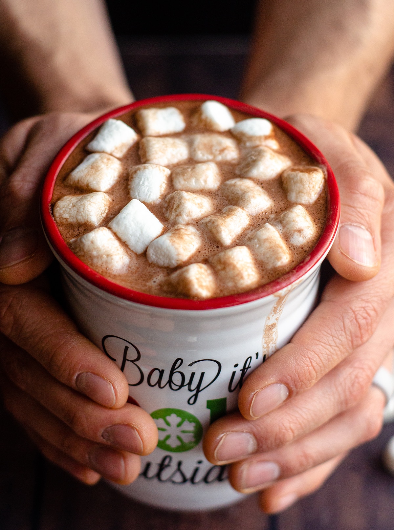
### Please estimate the real-world length of the hot chocolate, taking its longest visible dimension. (Unit: cm) Round it. Number only.
9

### Distance of the hot chocolate at pixel x=190, y=200 relative to the white ceramic mug at pixel x=187, y=342? (Unit: cm) Round it. Number only.
5

### How long is the toasted marshmallow at pixel x=101, y=250, as best you can tell? (Unit: cm) Round it. Number only.
2

### At what distance from the camera does the toasted marshmallow at pixel x=101, y=250 appear? (Unit: cm) Round it. Number only.
22

